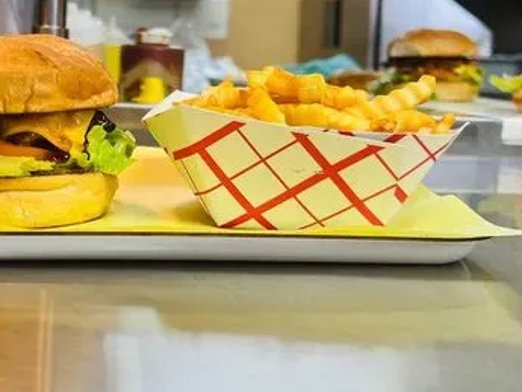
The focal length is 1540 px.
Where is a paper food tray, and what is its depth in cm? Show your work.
Position in the image: (292, 168)
Endpoints: (153, 135), (419, 180)
Span in pixels = √((419 - 153)² + (180 - 135)²) = 270 px
Actual span ≈ 12.6 cm
Distance = focal length · actual span / span in pixels = 1540 · 12.6 / 270 = 71.9 cm
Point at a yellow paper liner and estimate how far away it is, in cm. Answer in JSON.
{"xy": [127, 214], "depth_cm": 75.8}
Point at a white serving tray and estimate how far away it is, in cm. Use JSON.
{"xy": [156, 250], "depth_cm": 70.3}
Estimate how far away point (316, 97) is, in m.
0.732
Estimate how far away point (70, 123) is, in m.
0.770
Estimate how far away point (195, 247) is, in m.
0.703
